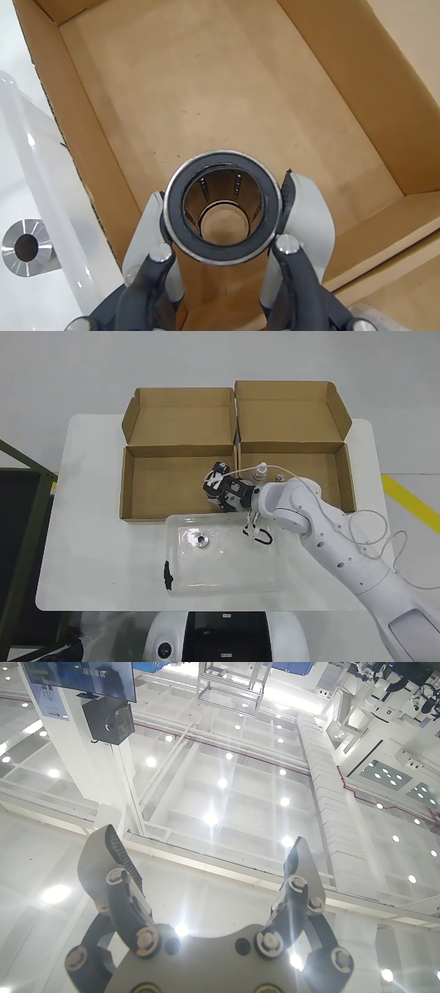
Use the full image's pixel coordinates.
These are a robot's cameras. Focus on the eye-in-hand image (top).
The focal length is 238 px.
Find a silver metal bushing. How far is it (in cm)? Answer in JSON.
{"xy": [27, 248], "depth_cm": 15.4}
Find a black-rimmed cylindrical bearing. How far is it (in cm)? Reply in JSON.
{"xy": [223, 258], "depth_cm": 10.0}
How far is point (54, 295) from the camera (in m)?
0.197
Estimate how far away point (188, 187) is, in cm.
10.9
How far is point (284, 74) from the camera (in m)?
0.209
